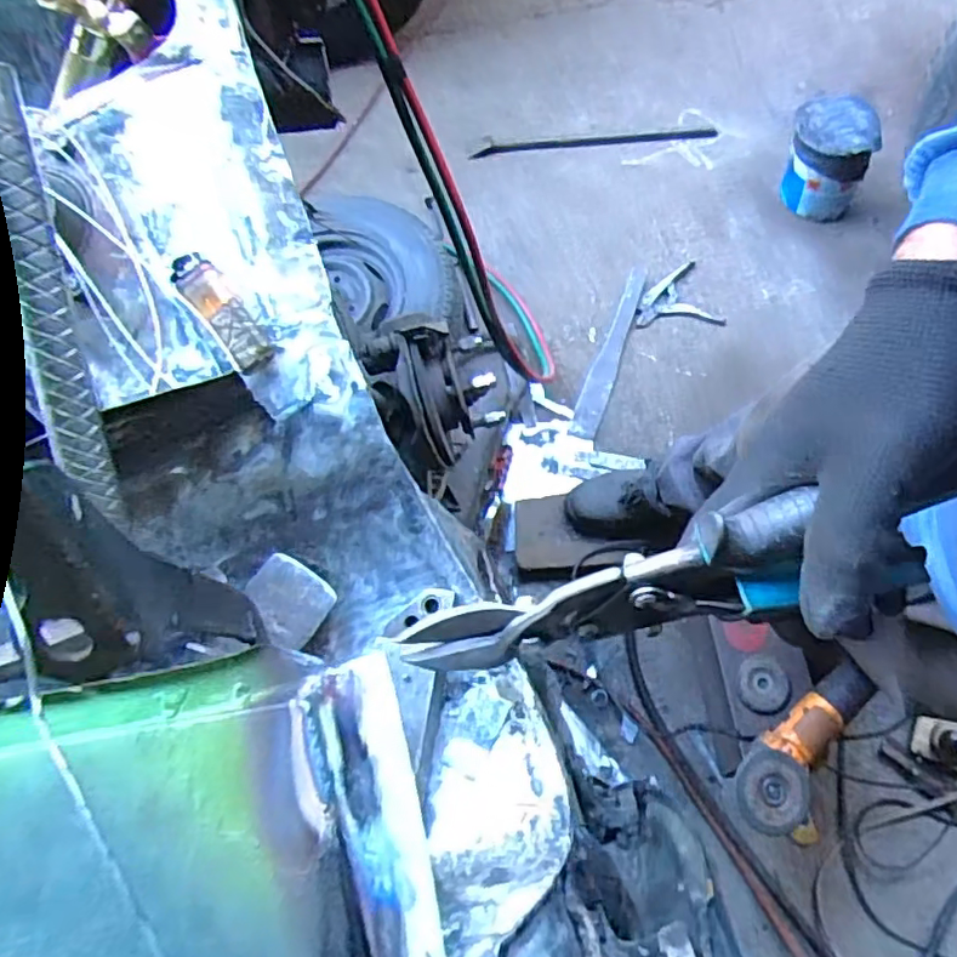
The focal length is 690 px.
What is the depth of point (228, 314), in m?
0.39
